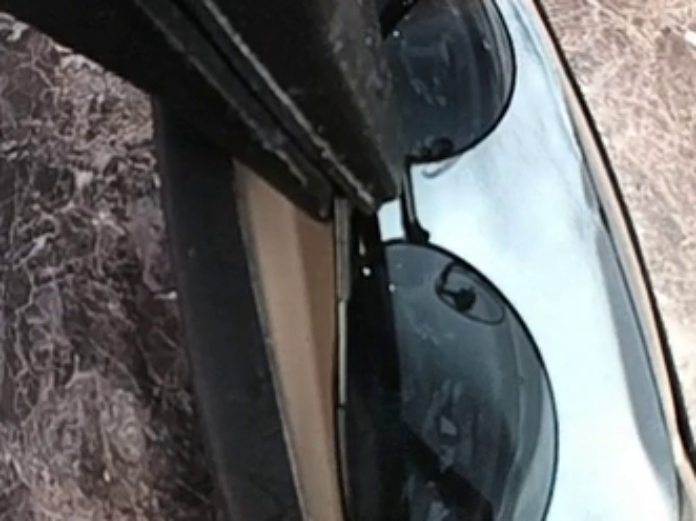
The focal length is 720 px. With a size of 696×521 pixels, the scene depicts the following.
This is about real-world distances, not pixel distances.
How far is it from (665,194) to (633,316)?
3.8cm

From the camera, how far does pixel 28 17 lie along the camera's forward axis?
0.071 meters

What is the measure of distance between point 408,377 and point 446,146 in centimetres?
4.6

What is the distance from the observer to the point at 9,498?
0.539ft

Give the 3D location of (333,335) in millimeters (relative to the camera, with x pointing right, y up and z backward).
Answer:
(-2, -11, -110)

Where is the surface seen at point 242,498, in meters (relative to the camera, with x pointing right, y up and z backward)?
(-0.013, -0.031, -0.089)

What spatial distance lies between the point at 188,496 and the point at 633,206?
12.7 centimetres

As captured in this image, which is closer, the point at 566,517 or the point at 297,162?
the point at 297,162

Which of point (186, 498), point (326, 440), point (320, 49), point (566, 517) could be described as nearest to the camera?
point (320, 49)

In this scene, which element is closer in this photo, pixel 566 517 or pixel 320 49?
pixel 320 49

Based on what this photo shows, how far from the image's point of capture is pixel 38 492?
16.4cm

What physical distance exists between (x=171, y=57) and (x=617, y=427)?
11.3cm

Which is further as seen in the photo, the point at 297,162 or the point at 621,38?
the point at 621,38

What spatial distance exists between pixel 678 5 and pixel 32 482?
0.705 feet

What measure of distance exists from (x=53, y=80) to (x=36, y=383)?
0.088m

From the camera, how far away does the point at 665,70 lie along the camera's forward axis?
0.175 m

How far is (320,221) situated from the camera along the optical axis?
111 mm

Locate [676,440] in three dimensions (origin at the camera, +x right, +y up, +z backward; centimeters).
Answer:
(7.1, -3.9, -14.2)

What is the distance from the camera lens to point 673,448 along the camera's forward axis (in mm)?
141

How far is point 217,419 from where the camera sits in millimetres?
92

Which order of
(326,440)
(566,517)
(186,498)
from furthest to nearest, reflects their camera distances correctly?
(186,498), (566,517), (326,440)

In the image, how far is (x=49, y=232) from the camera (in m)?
0.183

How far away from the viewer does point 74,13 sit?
0.071 metres
